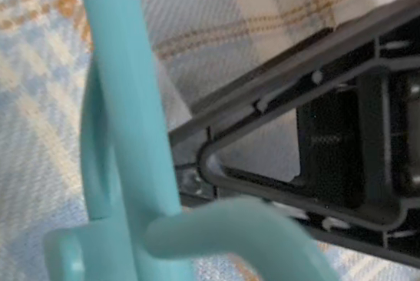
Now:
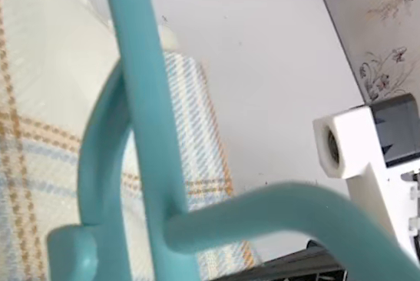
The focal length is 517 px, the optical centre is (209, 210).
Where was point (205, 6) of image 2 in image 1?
out of view
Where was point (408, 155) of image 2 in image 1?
moved
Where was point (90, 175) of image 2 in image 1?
moved
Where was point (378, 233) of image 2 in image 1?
moved
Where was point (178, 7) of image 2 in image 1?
out of view
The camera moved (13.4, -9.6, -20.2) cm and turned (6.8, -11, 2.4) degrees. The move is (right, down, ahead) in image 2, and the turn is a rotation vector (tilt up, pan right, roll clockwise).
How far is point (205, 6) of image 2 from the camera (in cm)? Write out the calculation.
In image 1: out of view, so can't triangulate
Depth by eye: about 63.6 cm
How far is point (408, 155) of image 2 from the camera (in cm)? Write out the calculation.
In image 1: it moved, so can't triangulate
Depth by eye: about 26.2 cm
